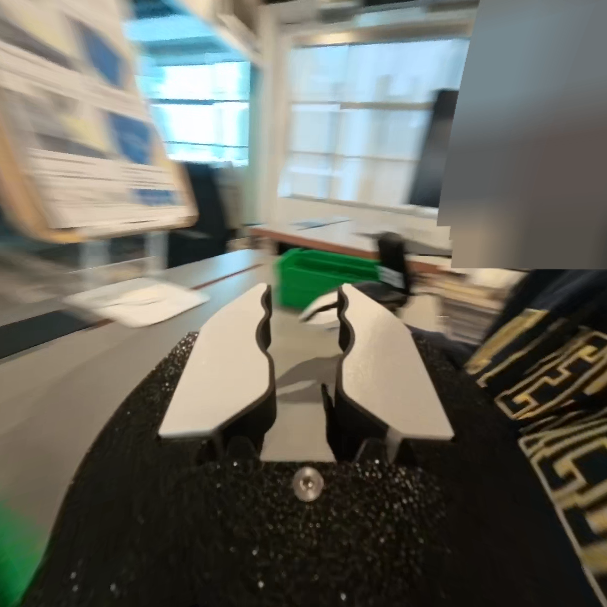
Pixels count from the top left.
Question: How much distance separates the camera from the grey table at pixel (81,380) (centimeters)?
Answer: The camera is 34.6 cm from the grey table at pixel (81,380).

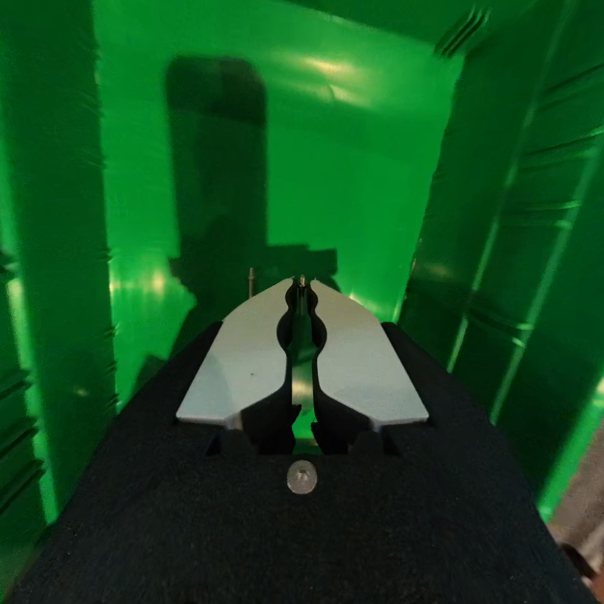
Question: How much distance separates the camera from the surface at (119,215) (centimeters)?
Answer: The camera is 13.6 cm from the surface at (119,215).

